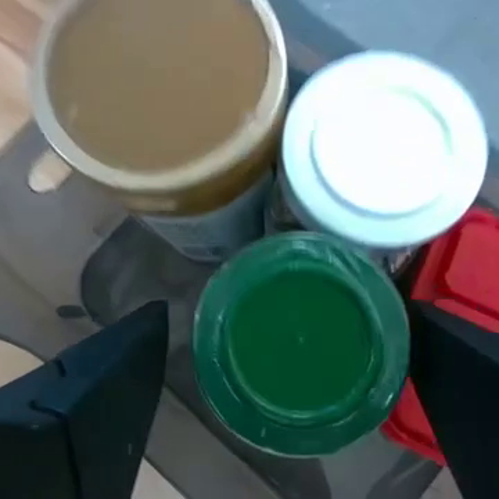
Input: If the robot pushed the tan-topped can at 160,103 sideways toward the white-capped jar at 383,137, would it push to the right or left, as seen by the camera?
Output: right
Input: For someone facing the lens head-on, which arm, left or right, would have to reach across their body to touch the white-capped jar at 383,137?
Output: right
